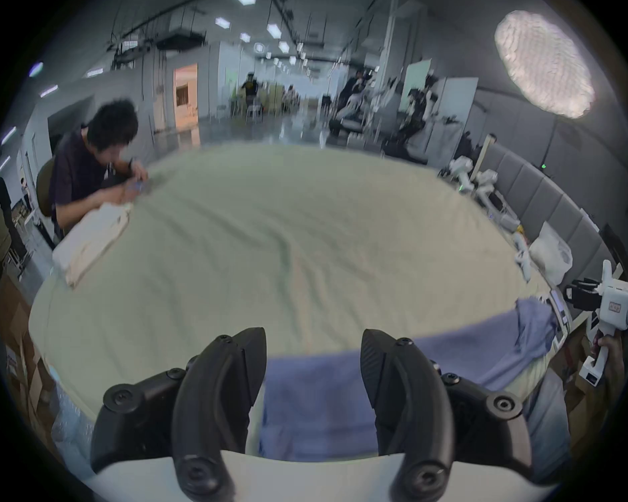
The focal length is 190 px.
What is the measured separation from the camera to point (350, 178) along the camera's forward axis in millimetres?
610

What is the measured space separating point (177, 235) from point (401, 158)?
2743 millimetres

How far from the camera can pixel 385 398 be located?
6.7 cm

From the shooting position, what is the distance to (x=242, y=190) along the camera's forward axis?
18.55 inches

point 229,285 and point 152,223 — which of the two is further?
point 152,223

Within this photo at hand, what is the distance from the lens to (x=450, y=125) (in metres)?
2.008

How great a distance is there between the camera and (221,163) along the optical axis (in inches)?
24.52

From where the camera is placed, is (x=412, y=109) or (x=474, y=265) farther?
(x=412, y=109)

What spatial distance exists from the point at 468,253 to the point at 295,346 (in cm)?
48.7

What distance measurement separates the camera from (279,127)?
12.497 ft

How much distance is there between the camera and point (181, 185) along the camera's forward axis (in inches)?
18.81

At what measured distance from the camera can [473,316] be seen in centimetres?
26.2

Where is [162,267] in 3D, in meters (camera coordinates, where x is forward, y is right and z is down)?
(0.266, -0.268, 0.030)

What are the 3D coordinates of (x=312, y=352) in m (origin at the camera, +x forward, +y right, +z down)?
(0.212, -0.002, 0.125)

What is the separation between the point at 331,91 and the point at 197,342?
22.342 feet

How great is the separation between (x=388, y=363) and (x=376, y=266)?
26.6cm

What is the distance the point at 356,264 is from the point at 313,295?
0.103 m

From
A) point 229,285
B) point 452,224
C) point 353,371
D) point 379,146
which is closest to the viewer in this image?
point 353,371

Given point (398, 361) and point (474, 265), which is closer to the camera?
point (398, 361)

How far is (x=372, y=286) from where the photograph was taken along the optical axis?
295mm

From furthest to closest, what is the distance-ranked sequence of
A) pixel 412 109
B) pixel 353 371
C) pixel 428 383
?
pixel 412 109, pixel 353 371, pixel 428 383

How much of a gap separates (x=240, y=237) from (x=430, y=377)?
0.349m

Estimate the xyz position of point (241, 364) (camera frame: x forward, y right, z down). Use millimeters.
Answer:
(77, -35, 56)
